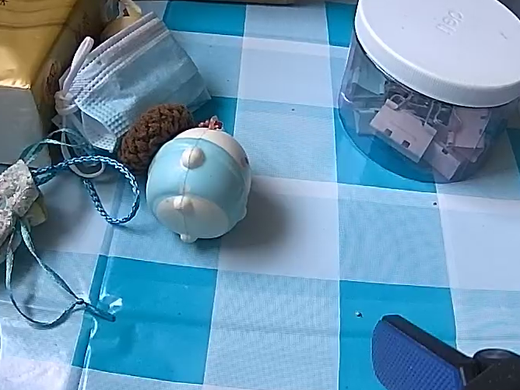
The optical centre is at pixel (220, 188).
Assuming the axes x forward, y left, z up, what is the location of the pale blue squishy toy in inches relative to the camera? [9.4, -0.2, 0.2]
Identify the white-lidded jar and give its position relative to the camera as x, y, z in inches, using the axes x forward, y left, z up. [9.7, -4.5, 2.2]
